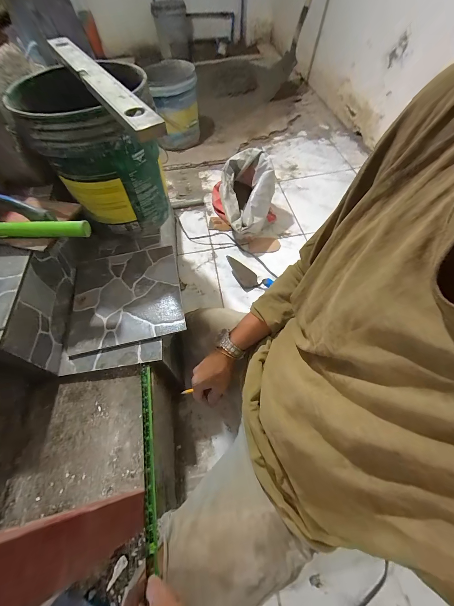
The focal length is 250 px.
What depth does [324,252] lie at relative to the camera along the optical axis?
0.273 meters

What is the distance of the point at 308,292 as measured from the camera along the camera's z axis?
303 millimetres

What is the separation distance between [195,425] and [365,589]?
0.490 meters

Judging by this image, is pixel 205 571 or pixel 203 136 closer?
pixel 205 571

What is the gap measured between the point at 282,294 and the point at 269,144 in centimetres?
121.5

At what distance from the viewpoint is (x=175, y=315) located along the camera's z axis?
58.8cm

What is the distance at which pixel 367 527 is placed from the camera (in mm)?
227

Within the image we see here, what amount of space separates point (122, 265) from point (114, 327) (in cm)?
18.9

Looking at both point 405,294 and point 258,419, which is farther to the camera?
point 258,419

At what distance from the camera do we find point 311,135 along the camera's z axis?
1377 millimetres

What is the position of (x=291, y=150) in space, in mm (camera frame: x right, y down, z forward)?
(342, -807, 1310)

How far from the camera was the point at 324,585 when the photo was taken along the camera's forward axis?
524mm

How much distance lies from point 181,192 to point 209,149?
1.021 feet

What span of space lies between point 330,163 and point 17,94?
125.2cm

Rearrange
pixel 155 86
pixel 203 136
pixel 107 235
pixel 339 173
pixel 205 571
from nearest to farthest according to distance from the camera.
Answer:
pixel 205 571 < pixel 107 235 < pixel 155 86 < pixel 339 173 < pixel 203 136

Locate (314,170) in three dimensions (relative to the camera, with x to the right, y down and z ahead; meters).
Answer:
(0.437, -0.662, 1.237)

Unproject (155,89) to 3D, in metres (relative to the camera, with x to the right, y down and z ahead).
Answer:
(-0.305, -0.904, 1.047)

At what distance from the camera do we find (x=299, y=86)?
5.122 ft

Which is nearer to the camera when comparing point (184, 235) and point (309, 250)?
point (309, 250)

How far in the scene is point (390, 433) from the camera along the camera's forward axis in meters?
0.179

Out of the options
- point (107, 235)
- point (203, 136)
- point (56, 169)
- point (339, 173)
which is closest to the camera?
point (56, 169)

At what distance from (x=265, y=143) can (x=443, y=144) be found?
1404mm

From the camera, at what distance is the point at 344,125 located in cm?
137.8
